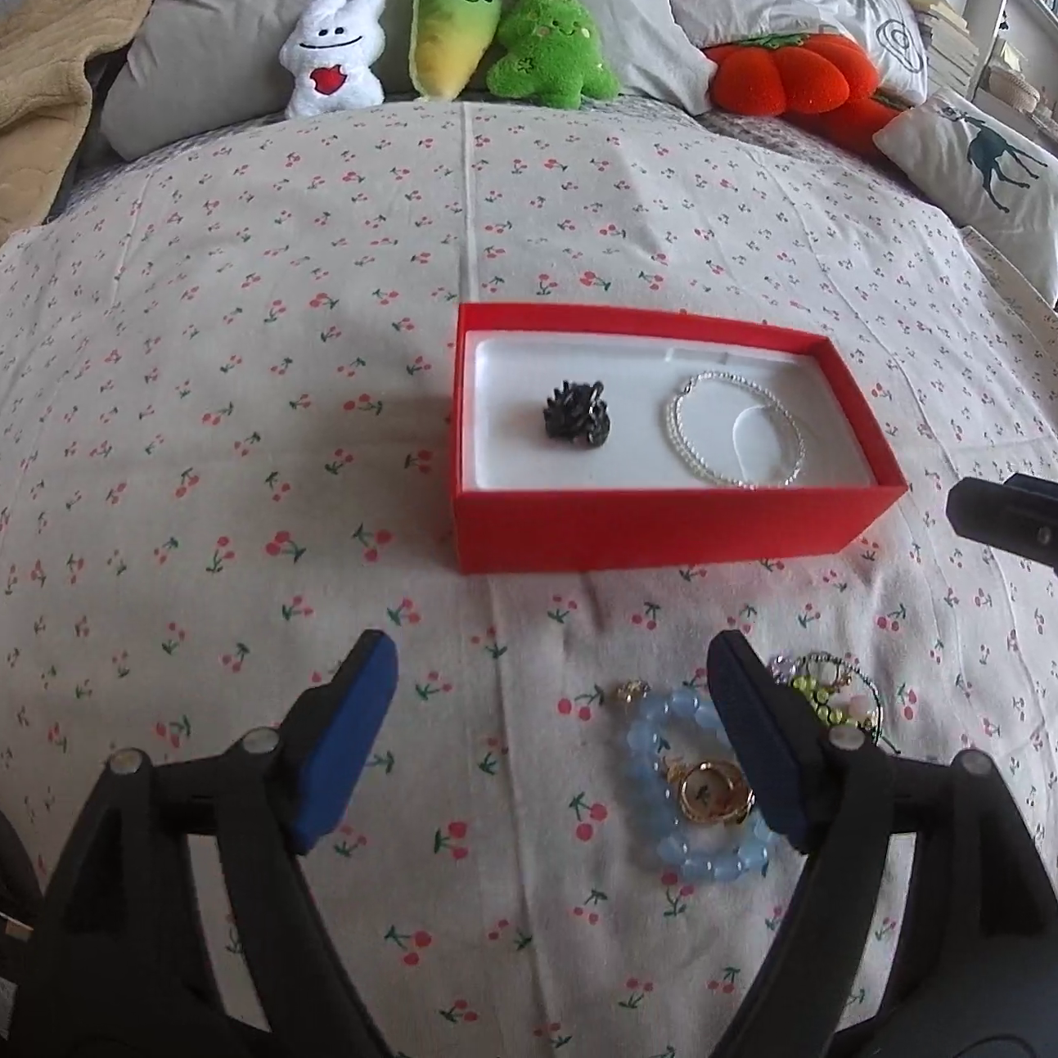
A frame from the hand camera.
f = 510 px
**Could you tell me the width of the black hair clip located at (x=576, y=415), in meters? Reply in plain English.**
The real-world width of the black hair clip located at (x=576, y=415) is close to 0.023 m.

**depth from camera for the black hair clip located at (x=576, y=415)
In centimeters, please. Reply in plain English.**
The black hair clip located at (x=576, y=415) appears at a camera distance of 17.6 cm.

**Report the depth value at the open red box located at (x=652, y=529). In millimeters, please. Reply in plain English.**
The range from the camera to the open red box located at (x=652, y=529) is 171 mm.

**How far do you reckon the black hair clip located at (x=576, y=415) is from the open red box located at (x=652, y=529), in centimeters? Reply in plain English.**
The open red box located at (x=652, y=529) lies at a distance from the black hair clip located at (x=576, y=415) of about 4.8 cm.

